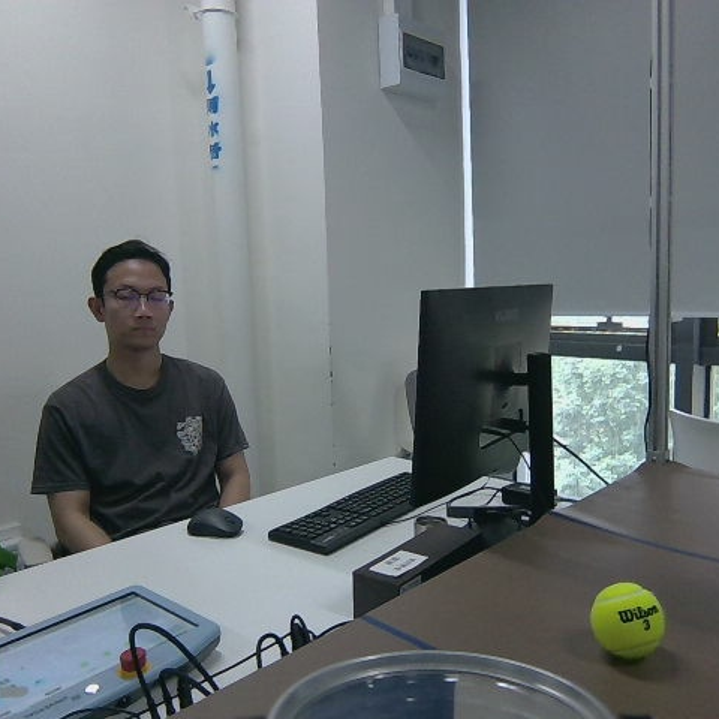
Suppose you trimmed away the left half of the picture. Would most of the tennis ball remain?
Yes
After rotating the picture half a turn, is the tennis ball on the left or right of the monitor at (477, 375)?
Left
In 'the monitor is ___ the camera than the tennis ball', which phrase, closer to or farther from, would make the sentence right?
Farther from
